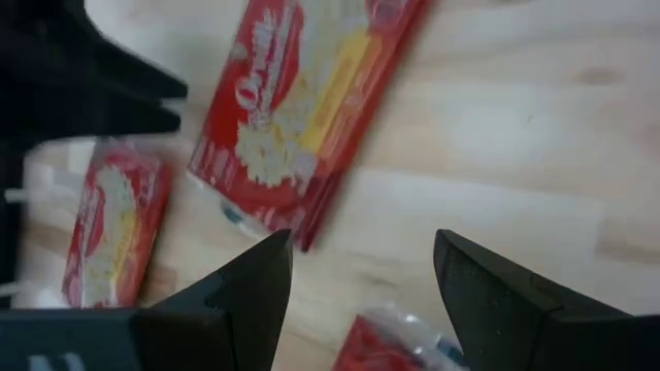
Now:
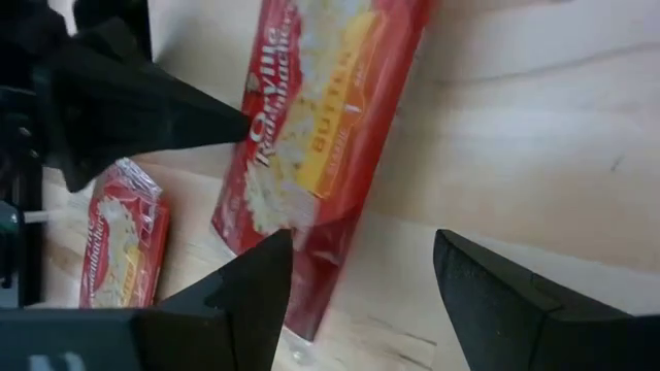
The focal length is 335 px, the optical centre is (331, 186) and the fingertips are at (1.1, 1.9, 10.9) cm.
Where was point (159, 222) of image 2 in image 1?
[158, 188]
